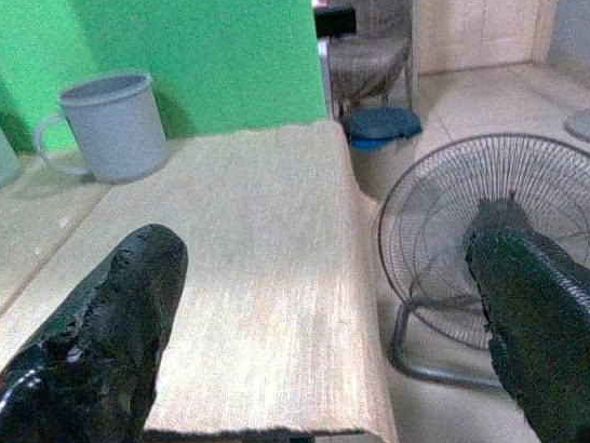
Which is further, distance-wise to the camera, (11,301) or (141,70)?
(141,70)

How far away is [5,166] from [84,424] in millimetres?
491

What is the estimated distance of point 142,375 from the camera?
0.074 metres

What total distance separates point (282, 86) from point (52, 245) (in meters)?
0.247

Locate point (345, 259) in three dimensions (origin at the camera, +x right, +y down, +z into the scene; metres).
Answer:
(0.031, 0.024, 0.274)

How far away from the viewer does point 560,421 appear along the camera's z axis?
7.0 centimetres

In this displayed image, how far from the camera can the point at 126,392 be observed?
2.72 inches

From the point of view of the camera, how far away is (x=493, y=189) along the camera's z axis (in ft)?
2.517

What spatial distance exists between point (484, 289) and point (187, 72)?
403 millimetres

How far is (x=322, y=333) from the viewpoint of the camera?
226mm

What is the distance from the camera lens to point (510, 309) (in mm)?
83

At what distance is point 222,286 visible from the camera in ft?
0.875

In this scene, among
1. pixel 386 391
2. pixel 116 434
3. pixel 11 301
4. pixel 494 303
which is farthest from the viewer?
pixel 11 301

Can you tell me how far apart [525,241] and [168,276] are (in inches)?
2.73

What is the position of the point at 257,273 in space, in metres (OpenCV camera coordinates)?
(-0.023, 0.032, 0.271)

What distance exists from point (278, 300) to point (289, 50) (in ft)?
0.855

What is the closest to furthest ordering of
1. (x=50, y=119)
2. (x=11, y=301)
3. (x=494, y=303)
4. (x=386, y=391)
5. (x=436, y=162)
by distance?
1. (x=494, y=303)
2. (x=386, y=391)
3. (x=11, y=301)
4. (x=50, y=119)
5. (x=436, y=162)

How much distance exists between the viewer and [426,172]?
2.549 ft

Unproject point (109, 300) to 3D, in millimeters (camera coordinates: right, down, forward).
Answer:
(-29, 12, 69)

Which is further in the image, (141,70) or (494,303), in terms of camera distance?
(141,70)

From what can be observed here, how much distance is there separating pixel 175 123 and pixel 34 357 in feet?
1.425

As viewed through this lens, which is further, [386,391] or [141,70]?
[141,70]

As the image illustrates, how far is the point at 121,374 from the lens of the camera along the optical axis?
67 mm
